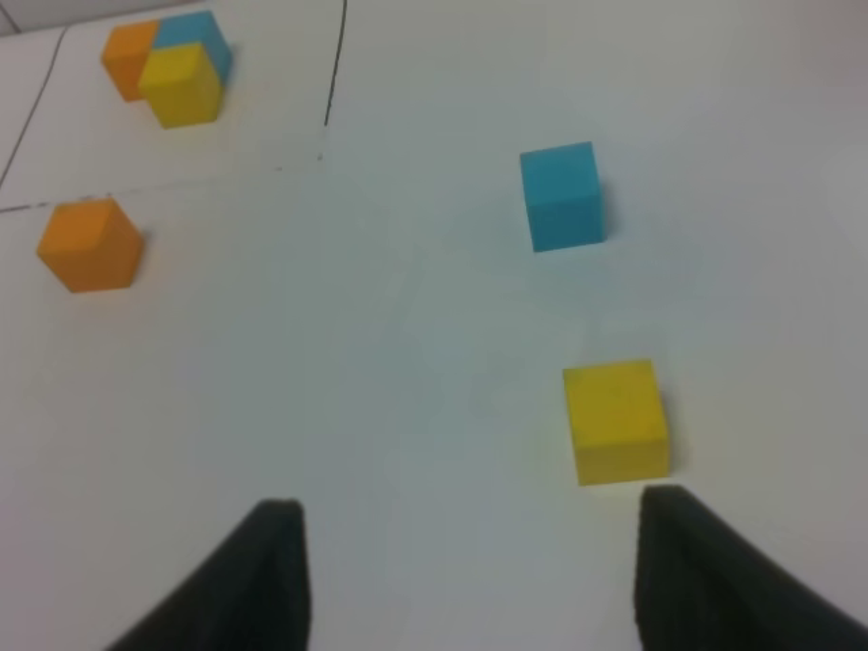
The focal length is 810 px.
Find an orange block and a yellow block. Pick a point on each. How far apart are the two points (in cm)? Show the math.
Orange block: at (91, 247), depth ≈ 47.6 cm
Yellow block: at (613, 399), depth ≈ 36.1 cm
Offset in the image plane ≈ 28.8 cm
Depth offset = 47.6 − 36.1 = 11.5 cm
Distance = √(offset in the image plane² + depth offset²) = √(28.8² + 11.5²) = 31.0 cm
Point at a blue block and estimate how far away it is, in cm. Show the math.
Position in the image: (559, 176)
Opposite edges: (555, 148), (571, 246)
Size in pixels = √((571 − 555)² + (246 − 148)²) = 99 px
Physical size ≈ 5.4 cm
Distance from the camera = focal length × physical size / size in pixels = 810 × 5.4 / 99 = 44.2 cm
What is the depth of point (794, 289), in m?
0.41
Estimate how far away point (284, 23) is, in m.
0.65
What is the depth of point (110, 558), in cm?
9.9
